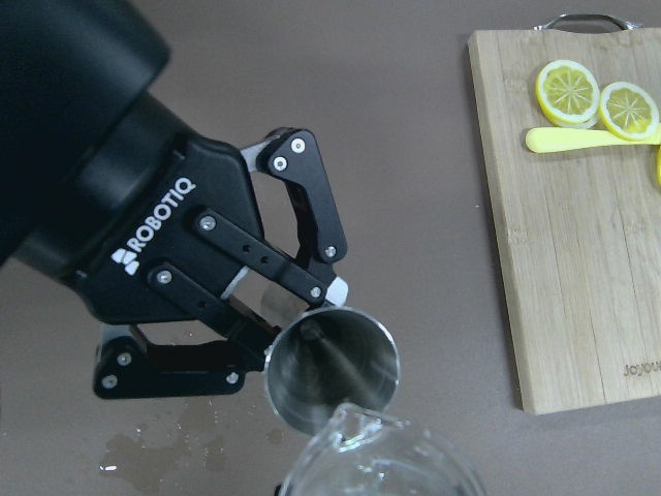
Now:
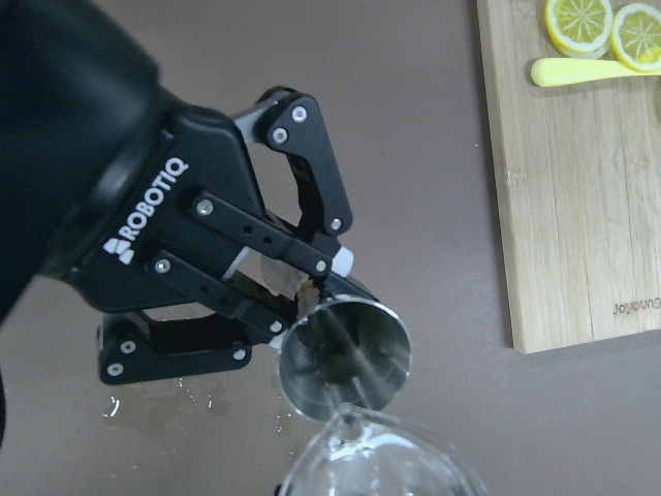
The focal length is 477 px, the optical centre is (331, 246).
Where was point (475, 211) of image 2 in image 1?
[478, 268]
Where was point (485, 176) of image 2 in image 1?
[487, 235]
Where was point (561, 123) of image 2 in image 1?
[557, 186]
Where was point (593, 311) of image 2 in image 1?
[603, 372]
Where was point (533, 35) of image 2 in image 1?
[526, 107]
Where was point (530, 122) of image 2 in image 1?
[527, 184]
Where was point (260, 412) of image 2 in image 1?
[259, 470]
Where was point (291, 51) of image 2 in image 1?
[303, 118]
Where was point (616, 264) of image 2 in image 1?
[622, 323]
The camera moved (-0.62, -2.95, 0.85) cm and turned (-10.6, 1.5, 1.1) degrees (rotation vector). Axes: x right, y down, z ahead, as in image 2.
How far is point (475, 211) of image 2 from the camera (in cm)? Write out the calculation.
Same point in image 1: (478, 268)
Lens distortion: small
With the camera's turn undone = (478, 268) rotated by (10.6, -1.5, -1.1) degrees = (465, 177)
Shift in y = 177 - 211 = -34 px
Pixels from centre = 177 - 246 = -69 px
Depth = (focal length * move down - pixels from centre * move ahead) / shift = (477 * (-2.95) - (-69) * 0.85) / (-34) = (-1407.15 - (-58.65)) / (-34) = -1348.5 / (-34) = 39.7 cm
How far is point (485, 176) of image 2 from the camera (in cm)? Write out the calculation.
Same point in image 1: (487, 235)
Lens distortion: small
With the camera's turn undone = (487, 235) rotated by (10.6, -1.5, -1.1) degrees = (475, 143)
Shift in y = 143 - 176 = -33 px
Pixels from centre = 143 - 246 = -103 px
Depth = (focal length * move down - pixels from centre * move ahead) / shift = (477 * (-2.95) - (-103) * 0.85) / (-33) = (-1407.15 - (-87.55)) / (-33) = -1319.6 / (-33) = 40.0 cm
